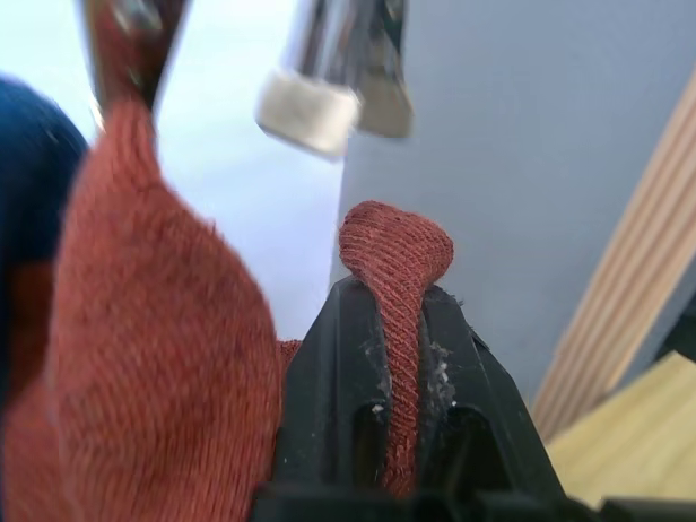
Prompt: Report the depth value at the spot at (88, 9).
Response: 63 millimetres

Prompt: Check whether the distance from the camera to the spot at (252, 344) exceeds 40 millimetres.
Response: yes

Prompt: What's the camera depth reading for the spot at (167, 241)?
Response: 58 millimetres

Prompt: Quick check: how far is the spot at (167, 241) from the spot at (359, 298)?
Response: 33 millimetres

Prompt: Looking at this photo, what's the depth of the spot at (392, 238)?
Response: 86 millimetres

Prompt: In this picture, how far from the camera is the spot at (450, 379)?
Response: 66 millimetres

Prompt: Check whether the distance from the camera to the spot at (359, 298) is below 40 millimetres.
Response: no

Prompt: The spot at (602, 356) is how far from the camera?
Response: 349 millimetres

